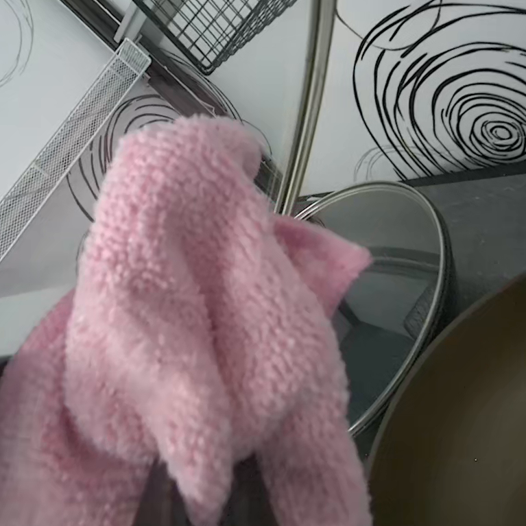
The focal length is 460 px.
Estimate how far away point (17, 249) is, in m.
0.74
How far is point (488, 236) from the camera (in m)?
0.46
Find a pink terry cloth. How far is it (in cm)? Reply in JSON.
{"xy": [182, 361], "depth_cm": 7.9}
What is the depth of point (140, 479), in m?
0.09
